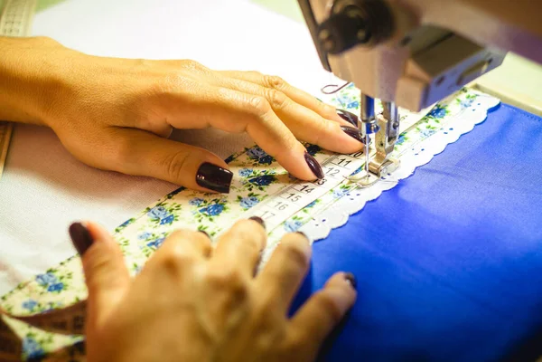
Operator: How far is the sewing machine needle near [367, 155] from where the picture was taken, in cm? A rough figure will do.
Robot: Approximately 42 cm
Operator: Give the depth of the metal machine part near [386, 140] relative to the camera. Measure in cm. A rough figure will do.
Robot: Approximately 42 cm
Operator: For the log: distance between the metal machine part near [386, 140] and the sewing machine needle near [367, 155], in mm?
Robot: Approximately 13 mm
